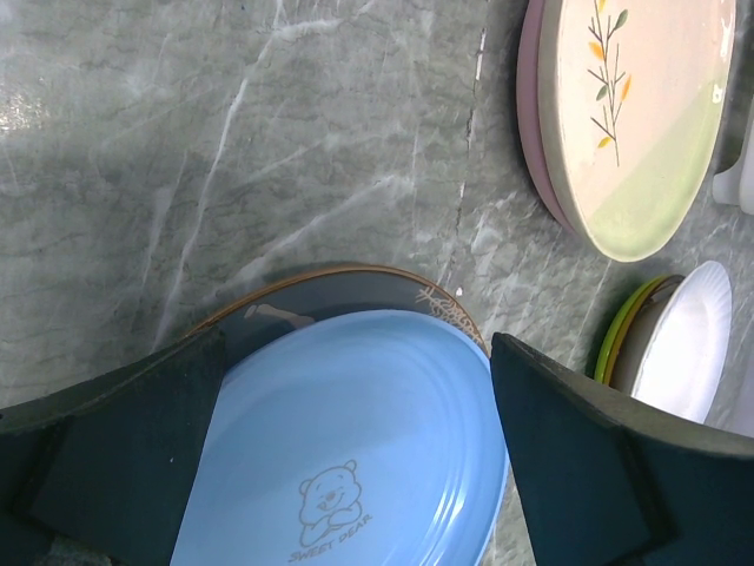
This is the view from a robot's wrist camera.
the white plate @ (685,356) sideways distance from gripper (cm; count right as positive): 27.4
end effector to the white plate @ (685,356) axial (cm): 12.8
